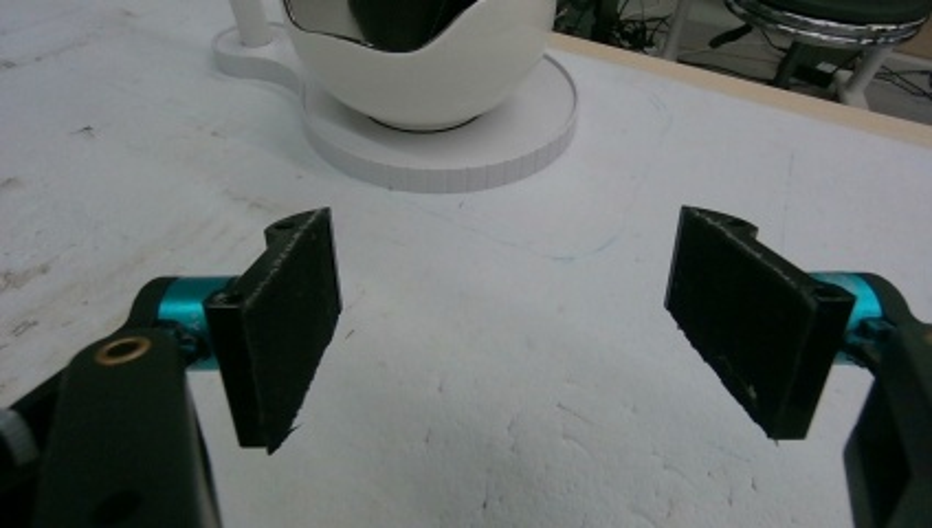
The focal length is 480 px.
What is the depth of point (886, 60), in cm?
176.9
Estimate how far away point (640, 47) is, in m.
1.747
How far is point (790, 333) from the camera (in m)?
0.078
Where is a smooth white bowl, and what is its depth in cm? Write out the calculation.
Pixel: (425, 89)
Edge pixels: (306, 64), (535, 64)
Size in pixels = 535 - 306 = 229 px
Actual size ≈ 10.9 cm
Depth = focal length * actual size / size in pixels = 480 * 10.9 / 229 = 22.8 cm
